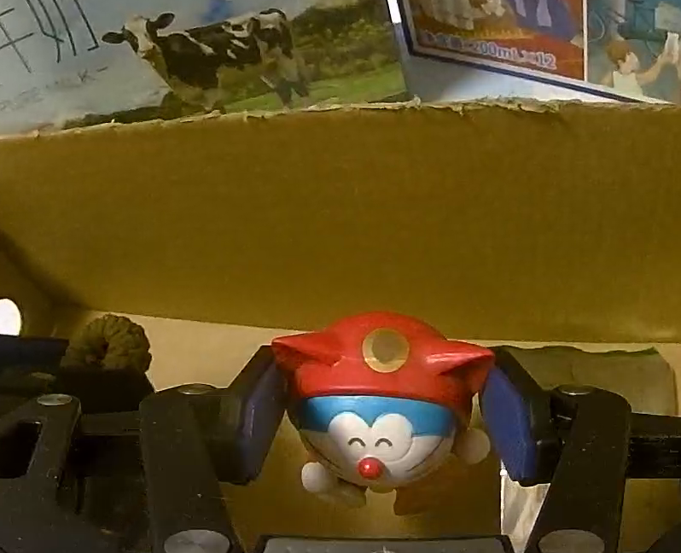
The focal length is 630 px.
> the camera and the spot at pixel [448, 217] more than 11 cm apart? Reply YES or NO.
YES
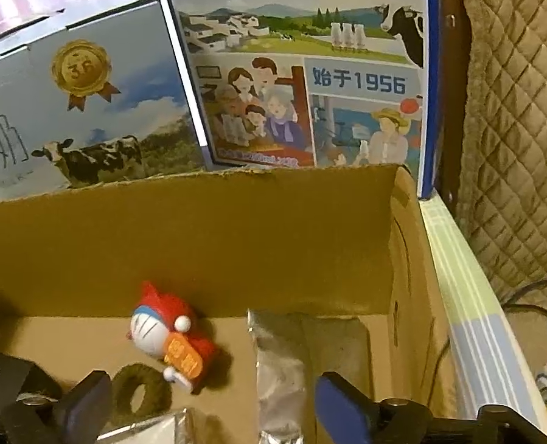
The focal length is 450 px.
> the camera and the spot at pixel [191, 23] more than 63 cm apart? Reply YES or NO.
NO
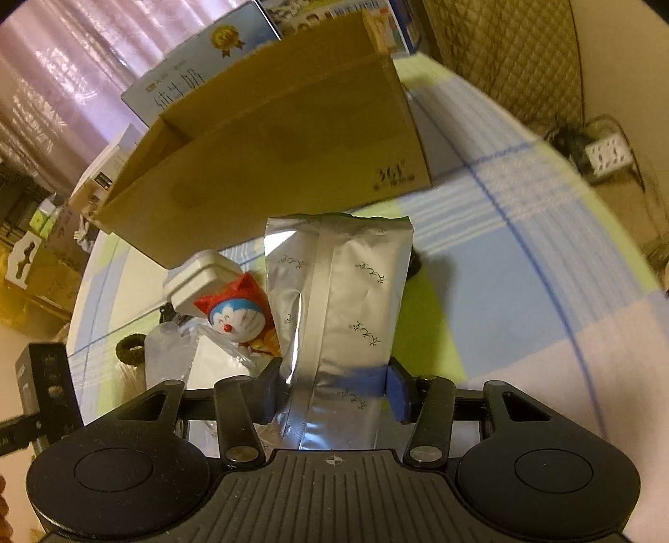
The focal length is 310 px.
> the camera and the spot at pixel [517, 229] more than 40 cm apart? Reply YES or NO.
NO
